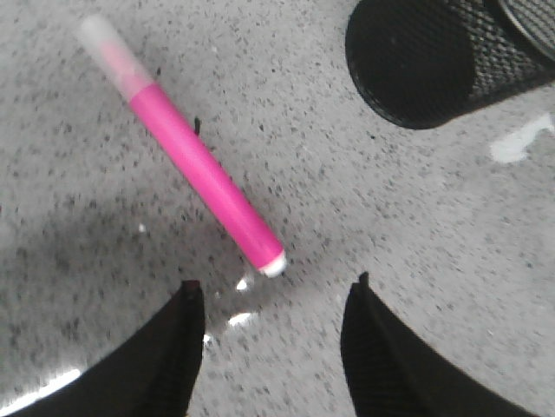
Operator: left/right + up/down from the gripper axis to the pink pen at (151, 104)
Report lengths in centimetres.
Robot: You'd move 5.3 centimetres to the left and 4.2 centimetres up.
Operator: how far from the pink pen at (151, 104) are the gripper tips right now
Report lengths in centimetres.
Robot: Close to 11.1 centimetres.
